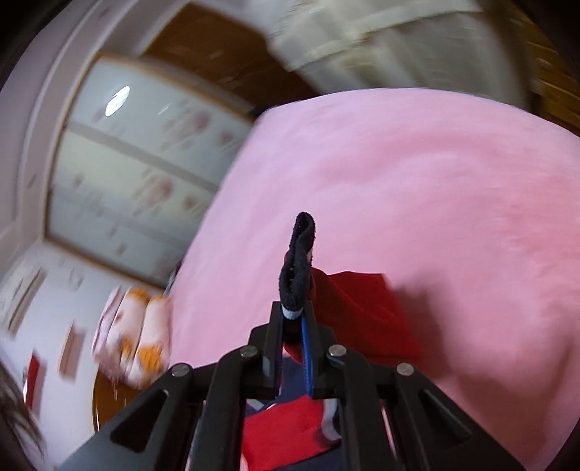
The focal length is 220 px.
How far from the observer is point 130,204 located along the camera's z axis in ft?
5.724

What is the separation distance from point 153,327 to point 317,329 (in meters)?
1.523

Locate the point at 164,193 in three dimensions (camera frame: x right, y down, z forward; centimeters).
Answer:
(-119.3, -53.5, 182.9)

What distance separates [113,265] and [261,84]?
2.699 metres

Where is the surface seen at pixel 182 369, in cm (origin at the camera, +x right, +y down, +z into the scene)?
(-3.9, 4.3, 6.6)

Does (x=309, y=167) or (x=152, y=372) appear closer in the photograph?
(x=309, y=167)

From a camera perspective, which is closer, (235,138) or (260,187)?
(260,187)

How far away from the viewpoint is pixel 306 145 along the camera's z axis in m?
0.533

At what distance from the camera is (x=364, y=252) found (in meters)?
0.274

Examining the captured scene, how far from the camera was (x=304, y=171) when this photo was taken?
0.488m

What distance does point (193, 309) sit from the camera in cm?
88.6

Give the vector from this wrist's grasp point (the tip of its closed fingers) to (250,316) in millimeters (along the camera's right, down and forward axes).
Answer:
(-87, 109, 335)

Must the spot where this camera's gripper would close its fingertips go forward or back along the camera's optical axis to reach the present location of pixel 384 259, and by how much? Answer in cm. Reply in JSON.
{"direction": "forward", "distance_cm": 11.5}

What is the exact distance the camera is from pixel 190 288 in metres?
1.075

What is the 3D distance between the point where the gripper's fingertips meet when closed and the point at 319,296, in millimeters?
30

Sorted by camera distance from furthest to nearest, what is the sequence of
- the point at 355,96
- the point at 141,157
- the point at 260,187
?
1. the point at 141,157
2. the point at 260,187
3. the point at 355,96

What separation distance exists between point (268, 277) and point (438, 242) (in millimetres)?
339

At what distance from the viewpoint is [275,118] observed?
909mm

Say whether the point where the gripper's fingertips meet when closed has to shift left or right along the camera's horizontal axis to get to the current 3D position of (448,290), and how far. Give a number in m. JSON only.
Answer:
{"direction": "right", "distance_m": 0.149}

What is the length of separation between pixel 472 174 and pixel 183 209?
87.28 inches

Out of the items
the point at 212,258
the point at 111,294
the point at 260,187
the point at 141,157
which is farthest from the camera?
the point at 141,157

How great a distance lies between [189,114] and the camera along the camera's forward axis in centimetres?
152.6

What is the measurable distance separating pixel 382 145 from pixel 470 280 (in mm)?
246

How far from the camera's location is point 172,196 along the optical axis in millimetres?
1875

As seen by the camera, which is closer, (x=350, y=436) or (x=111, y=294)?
(x=350, y=436)

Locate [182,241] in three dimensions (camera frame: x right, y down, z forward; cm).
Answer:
(-113.7, -8.6, 215.6)

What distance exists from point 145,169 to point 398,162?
6.921 feet
